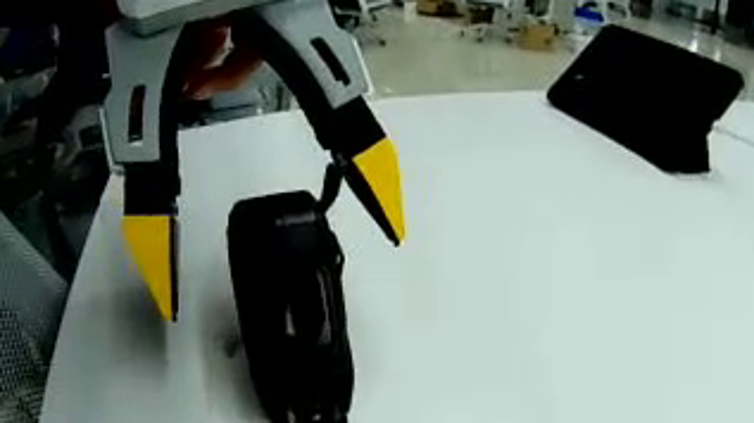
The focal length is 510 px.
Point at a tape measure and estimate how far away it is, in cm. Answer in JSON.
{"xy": [288, 305], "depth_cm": 19.8}
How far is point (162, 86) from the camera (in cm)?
19.3
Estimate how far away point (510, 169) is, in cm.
42.3
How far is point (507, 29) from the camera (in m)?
3.597
